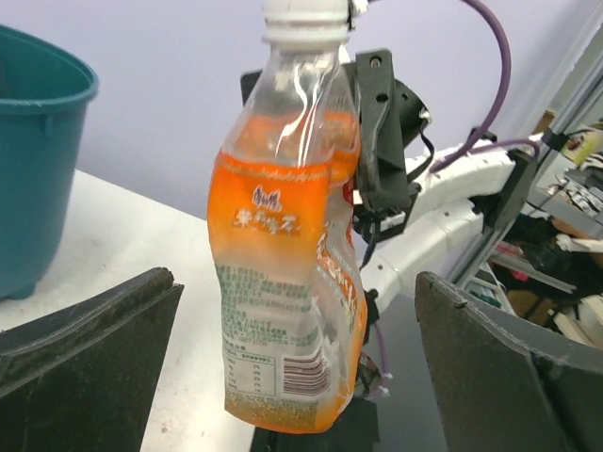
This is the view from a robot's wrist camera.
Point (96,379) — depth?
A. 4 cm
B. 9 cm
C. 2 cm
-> B
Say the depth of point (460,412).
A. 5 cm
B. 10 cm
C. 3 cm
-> B
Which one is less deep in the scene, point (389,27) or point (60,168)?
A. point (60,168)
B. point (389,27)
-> A
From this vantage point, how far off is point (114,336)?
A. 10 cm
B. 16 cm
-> A
